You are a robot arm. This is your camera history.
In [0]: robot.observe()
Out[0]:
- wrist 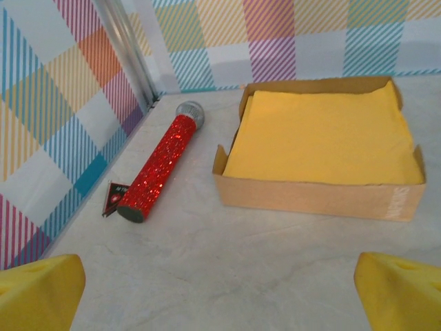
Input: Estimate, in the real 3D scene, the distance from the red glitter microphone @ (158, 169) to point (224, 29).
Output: around 320 millimetres
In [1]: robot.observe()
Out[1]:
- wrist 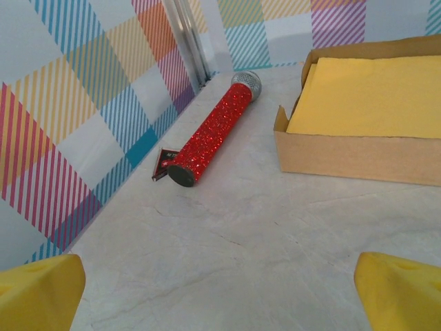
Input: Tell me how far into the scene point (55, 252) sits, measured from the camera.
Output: around 367 millimetres
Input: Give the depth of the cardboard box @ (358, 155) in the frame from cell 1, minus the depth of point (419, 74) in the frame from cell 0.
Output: -239 millimetres
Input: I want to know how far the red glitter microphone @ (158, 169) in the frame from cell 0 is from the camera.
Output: around 374 millimetres
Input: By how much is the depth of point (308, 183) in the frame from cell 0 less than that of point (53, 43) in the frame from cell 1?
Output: 83 millimetres
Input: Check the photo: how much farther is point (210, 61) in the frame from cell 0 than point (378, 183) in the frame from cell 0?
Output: around 292 millimetres
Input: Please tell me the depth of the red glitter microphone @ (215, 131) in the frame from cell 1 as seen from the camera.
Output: around 357 millimetres
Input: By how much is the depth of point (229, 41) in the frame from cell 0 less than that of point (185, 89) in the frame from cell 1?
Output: 87 millimetres
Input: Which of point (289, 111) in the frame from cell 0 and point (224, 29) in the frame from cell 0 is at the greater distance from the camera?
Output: point (224, 29) in the frame from cell 0
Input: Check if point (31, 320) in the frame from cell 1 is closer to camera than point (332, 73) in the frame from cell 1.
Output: yes
